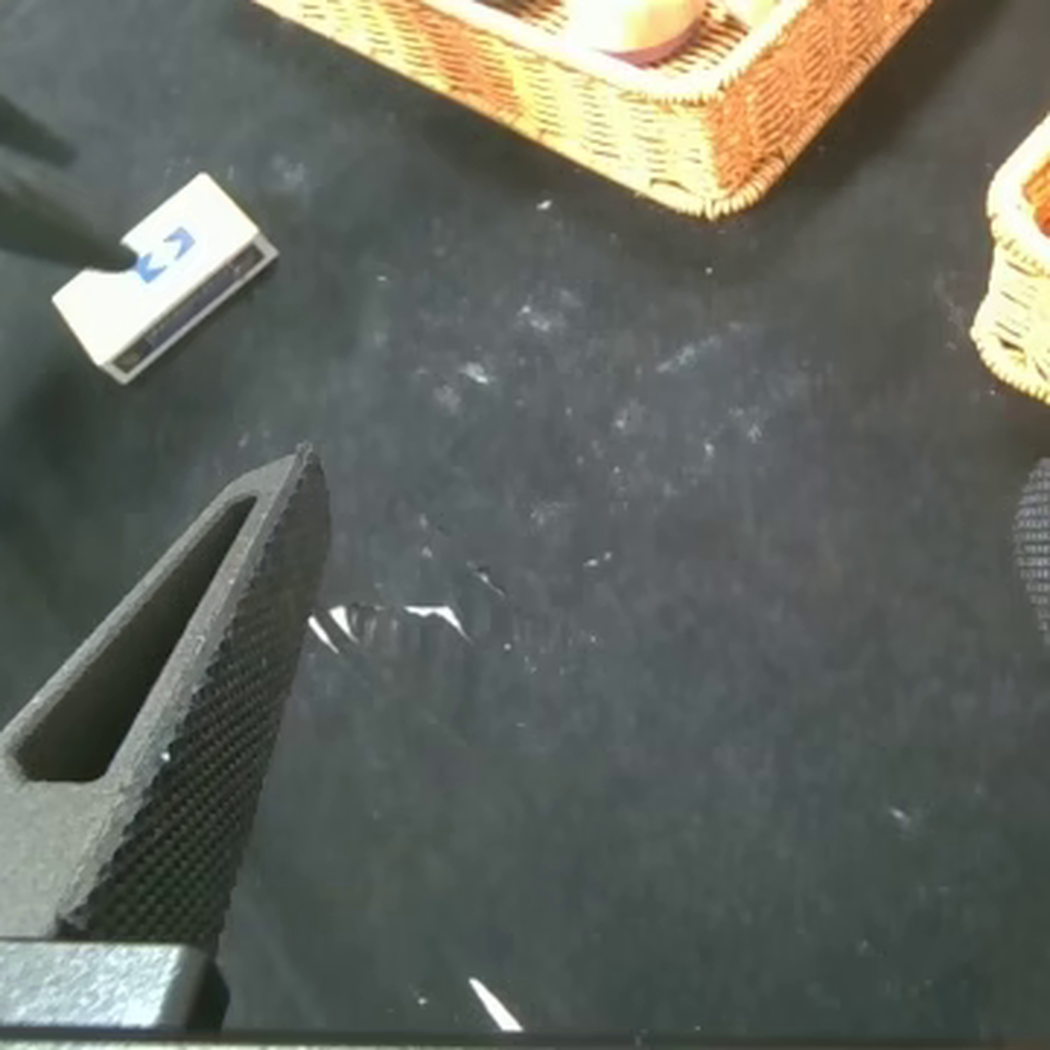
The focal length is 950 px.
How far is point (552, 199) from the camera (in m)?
0.42
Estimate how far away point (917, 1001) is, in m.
0.26
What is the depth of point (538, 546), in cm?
35.2
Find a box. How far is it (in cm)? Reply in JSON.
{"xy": [167, 275], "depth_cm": 44.7}
